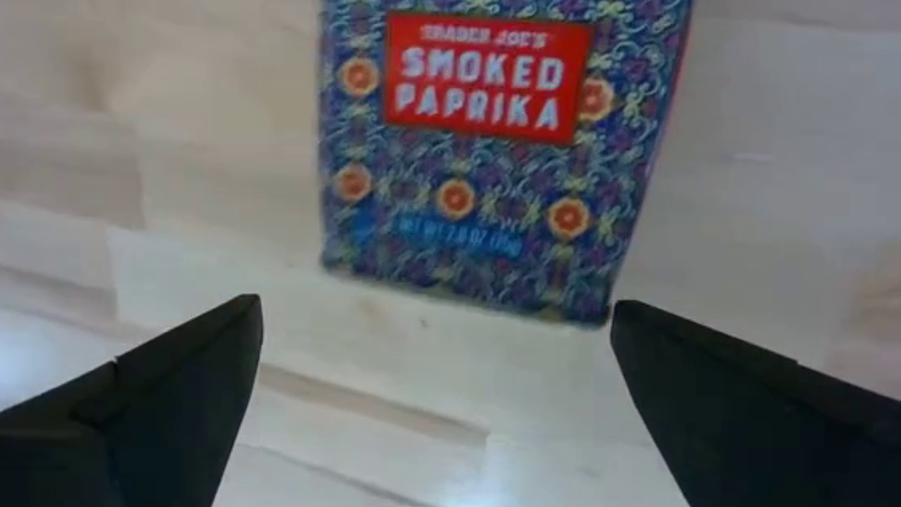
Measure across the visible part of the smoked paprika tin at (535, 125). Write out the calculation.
Actual span ≈ 6.6 cm
Opposite edges: (321, 119), (661, 129)
Apparent span = √((661 - 321)² + (129 - 119)²) = 340 px
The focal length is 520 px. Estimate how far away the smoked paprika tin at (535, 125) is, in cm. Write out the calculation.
Depth = focal length × actual span / apparent span = 520 × 6.6 / 340 = 10.1 cm
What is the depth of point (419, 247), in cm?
11.1
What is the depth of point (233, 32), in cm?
15.5
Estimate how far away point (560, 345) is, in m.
0.156
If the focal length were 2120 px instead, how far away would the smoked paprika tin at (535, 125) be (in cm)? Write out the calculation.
Depth = focal length × actual span / apparent span = 2120 × 6.6 / 340 = 41.2 cm
